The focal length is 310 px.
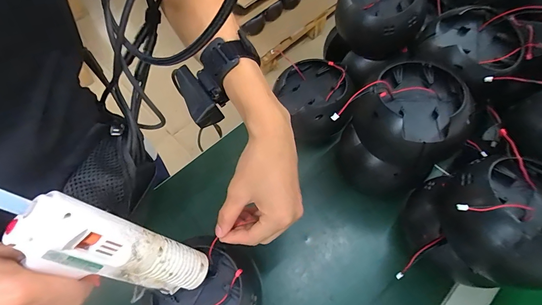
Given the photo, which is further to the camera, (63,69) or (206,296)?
(206,296)

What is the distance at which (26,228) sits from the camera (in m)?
0.22

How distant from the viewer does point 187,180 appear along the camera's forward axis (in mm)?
520

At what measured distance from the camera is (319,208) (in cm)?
47.8

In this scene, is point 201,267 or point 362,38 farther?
point 362,38

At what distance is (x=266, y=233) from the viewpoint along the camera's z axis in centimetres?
29.6

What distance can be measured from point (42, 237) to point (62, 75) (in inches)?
4.89

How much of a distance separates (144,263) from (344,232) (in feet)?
0.92

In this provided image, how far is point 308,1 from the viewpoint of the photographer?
1.70 metres

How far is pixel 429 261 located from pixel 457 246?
0.08 m

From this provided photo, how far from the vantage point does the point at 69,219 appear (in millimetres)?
226

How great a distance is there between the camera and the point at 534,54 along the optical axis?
0.42m

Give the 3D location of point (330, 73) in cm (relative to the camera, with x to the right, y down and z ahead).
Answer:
(9.3, -12.4, 48.6)

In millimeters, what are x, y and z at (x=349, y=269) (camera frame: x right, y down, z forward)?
(105, 157, 415)

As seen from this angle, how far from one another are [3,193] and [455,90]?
0.42 metres

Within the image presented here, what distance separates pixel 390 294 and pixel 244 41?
1.136 feet

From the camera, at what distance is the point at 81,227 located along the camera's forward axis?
23.1 centimetres

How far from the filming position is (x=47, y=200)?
0.738 feet

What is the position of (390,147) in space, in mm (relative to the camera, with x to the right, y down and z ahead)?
(140, -5, 362)

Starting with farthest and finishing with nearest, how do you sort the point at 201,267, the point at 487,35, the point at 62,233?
the point at 487,35
the point at 201,267
the point at 62,233

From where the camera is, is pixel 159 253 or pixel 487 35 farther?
pixel 487 35

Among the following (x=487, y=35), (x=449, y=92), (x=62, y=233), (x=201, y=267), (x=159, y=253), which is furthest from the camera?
(x=487, y=35)

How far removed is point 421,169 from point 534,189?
4.80 inches
